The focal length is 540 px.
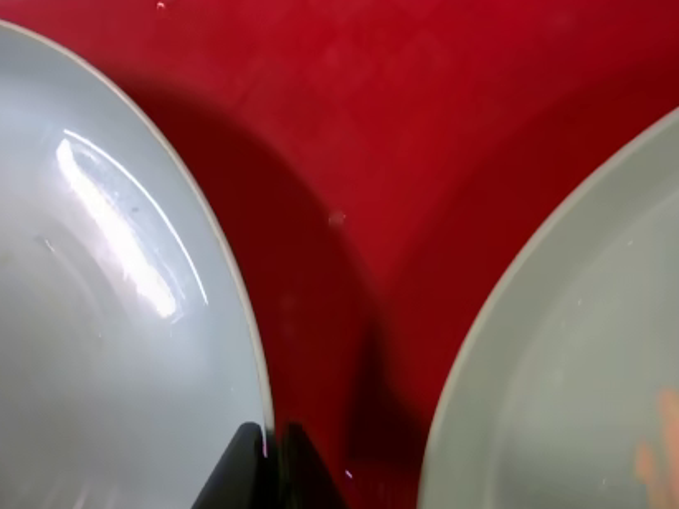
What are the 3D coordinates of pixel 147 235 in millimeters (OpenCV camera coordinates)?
(-41, -4, 110)

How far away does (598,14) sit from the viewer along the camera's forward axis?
119mm

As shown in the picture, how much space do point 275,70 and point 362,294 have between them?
0.057 meters

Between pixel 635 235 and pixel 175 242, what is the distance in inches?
3.53

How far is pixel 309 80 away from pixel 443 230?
4.6 cm

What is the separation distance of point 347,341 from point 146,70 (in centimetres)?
8.4

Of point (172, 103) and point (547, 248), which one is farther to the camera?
point (172, 103)

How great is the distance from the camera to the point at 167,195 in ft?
0.354

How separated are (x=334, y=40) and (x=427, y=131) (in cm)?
3.1

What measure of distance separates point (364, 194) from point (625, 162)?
5.0 cm

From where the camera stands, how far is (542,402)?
11.1 centimetres

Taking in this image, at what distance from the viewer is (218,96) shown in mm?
128

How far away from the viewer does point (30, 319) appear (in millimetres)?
114

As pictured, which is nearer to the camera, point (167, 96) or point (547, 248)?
point (547, 248)

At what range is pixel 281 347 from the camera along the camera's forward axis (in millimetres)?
123

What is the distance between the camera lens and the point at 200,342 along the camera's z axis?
0.108 meters

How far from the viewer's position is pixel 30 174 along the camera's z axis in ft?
0.373

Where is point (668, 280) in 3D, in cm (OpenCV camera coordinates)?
(6.1, 0.5, 10.9)

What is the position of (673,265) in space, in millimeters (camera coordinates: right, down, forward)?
(62, 2, 109)

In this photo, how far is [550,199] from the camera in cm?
11.8
